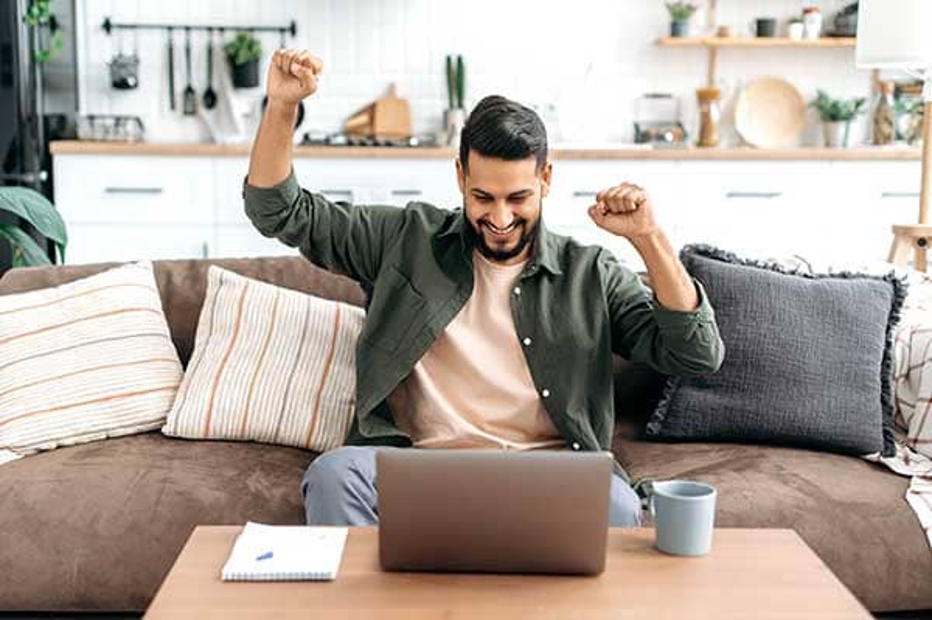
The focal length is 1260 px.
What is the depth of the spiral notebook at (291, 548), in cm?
167.2
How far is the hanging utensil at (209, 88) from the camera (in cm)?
523.0
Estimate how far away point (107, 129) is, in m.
4.95
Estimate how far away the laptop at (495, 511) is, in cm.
158.2
